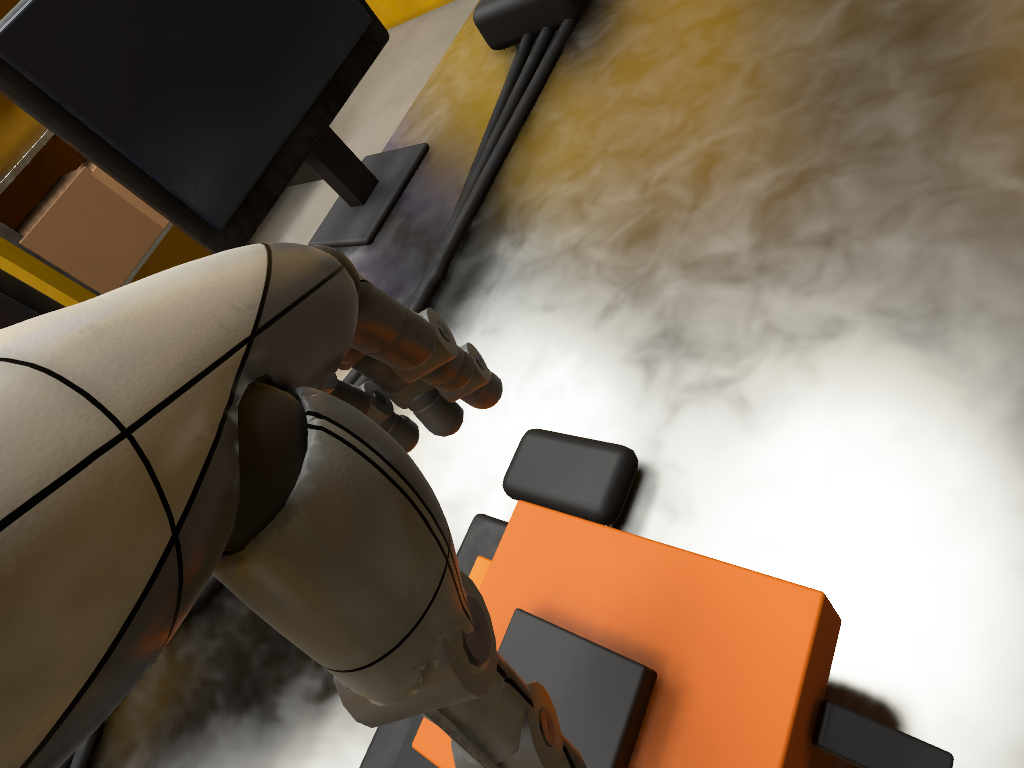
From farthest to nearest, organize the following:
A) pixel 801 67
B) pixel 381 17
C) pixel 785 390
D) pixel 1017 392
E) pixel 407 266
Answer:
pixel 381 17 → pixel 407 266 → pixel 801 67 → pixel 785 390 → pixel 1017 392

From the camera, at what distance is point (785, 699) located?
0.26 m

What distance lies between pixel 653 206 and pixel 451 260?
0.936 feet

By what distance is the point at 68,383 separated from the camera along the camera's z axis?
6.2 centimetres

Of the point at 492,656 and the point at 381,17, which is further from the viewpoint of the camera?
the point at 381,17

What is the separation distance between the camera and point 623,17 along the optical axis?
930 millimetres

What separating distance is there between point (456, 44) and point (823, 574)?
1212 millimetres

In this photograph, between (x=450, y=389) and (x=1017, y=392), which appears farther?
(x=1017, y=392)

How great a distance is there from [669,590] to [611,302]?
376 mm

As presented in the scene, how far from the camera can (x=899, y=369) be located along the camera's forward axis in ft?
1.45

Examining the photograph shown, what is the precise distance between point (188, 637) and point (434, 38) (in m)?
3.78

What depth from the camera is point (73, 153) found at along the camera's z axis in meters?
2.96

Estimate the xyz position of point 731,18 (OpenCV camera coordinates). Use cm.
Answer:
(27.9, -46.4, 77.8)

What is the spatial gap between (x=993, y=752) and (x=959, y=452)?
0.560 feet

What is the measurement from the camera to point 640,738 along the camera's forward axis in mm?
280

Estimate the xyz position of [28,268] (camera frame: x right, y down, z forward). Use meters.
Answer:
(-2.217, -0.530, 2.810)

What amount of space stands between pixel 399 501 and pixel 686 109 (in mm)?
761

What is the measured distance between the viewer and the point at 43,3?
27.26 inches

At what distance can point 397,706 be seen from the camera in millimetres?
105

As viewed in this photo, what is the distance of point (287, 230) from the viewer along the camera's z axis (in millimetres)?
3338

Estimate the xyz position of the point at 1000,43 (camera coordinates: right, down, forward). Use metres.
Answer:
(0.431, -0.301, 0.541)

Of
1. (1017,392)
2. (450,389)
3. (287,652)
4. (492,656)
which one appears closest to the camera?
(492,656)
